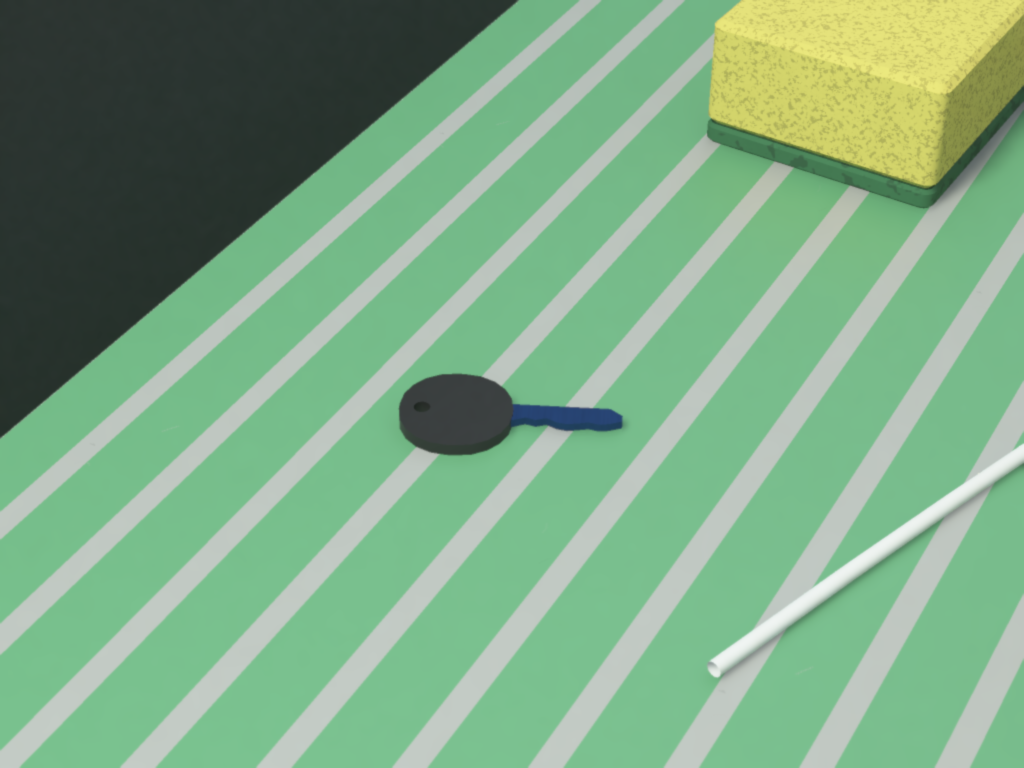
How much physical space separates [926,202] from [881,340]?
6.3 cm

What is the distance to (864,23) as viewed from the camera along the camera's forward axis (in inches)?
22.24

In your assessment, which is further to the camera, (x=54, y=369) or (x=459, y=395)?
(x=54, y=369)

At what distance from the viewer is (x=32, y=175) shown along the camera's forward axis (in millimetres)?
709

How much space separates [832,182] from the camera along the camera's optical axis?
572mm

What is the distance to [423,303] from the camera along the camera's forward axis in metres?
0.525

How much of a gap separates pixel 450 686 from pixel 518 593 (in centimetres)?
3.1

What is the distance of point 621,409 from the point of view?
49.1 cm

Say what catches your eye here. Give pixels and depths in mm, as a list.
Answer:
- key (482,415): 484 mm

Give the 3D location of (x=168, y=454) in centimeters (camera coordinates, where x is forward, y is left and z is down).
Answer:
(47.7, 8.0, 1.6)

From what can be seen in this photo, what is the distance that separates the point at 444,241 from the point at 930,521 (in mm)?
160

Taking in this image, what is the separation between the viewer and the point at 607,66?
62.3 centimetres

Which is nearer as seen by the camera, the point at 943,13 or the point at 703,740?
the point at 703,740

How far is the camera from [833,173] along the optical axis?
0.570 m

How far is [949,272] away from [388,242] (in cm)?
14.9

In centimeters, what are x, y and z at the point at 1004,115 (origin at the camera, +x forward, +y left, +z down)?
(59.3, -14.3, -7.8)

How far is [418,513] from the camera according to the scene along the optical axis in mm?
461

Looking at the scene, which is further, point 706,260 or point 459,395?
point 706,260
